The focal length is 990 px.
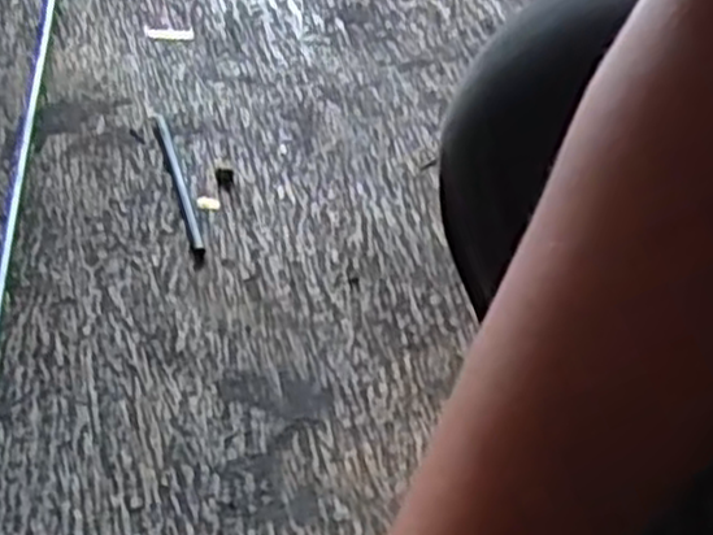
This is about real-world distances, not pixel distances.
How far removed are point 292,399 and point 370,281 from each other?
0.522 feet

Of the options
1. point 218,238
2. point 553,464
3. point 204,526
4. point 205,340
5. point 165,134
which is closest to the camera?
point 553,464

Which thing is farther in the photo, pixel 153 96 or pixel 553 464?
pixel 153 96

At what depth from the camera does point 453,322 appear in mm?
870

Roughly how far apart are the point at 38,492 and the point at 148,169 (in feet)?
1.33

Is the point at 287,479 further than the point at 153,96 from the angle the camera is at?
No

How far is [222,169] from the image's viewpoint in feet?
3.34

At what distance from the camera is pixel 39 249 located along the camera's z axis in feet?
2.98

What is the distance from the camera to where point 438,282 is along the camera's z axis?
0.91m

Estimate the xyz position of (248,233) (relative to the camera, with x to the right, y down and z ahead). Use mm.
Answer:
(-103, -33, 945)

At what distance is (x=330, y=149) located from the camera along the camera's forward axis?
1.06 m

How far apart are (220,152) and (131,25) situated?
0.32 meters

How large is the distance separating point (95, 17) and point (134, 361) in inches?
25.35

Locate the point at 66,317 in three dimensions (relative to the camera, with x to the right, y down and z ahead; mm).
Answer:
(-252, 43, 841)

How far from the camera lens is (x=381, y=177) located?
1027 mm

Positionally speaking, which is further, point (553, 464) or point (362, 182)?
point (362, 182)

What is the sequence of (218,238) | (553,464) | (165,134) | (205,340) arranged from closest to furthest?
(553,464)
(205,340)
(218,238)
(165,134)

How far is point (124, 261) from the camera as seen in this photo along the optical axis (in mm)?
900

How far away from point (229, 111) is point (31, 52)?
277 mm

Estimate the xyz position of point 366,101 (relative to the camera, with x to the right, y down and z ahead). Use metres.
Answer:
(0.011, -0.188, 1.144)

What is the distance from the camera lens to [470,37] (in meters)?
1.25

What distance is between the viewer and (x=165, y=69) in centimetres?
116.9

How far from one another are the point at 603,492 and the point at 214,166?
2.548 ft
